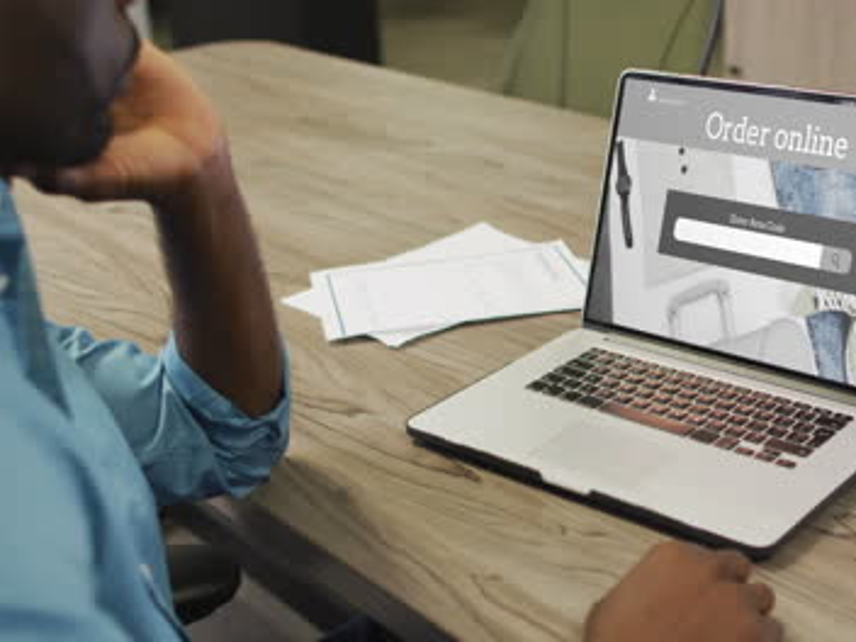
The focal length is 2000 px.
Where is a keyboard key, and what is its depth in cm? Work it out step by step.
Pixel: (645, 419)
Edges: (601, 407), (689, 431)
Apparent size = √((689 - 601)² + (431 - 407)²) = 91 px
Physical size ≈ 6.9 cm
Distance from the camera = focal length · physical size / apparent size = 2000 · 6.9 / 91 = 151.6 cm
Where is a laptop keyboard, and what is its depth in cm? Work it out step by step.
Pixel: (694, 407)
Edges: (531, 383), (830, 438)
Apparent size = √((830 - 531)² + (438 - 383)²) = 304 px
Physical size ≈ 23.3 cm
Distance from the camera = focal length · physical size / apparent size = 2000 · 23.3 / 304 = 153.3 cm
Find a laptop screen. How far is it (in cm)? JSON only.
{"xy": [781, 229], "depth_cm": 155.5}
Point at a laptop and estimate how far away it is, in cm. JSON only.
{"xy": [735, 310], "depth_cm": 158.2}
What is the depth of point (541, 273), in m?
1.836
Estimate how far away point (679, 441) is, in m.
1.489
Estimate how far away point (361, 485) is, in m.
1.498
